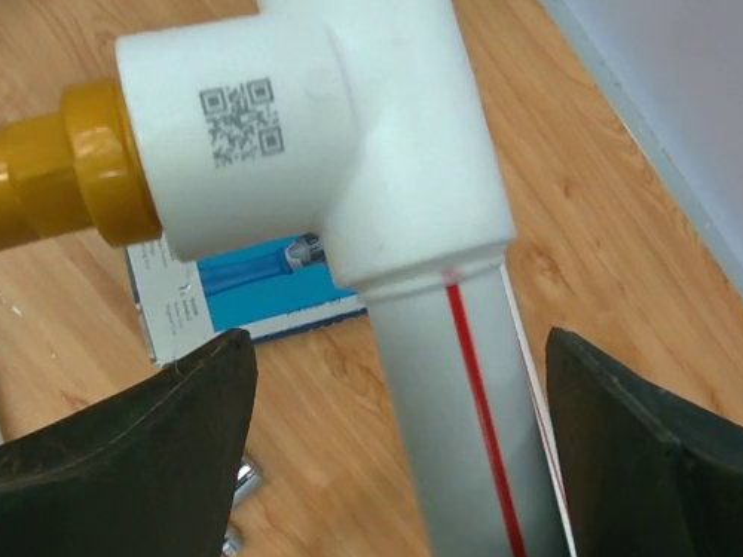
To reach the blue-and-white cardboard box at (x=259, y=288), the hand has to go left.
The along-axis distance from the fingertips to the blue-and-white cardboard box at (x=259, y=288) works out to 19.5cm.
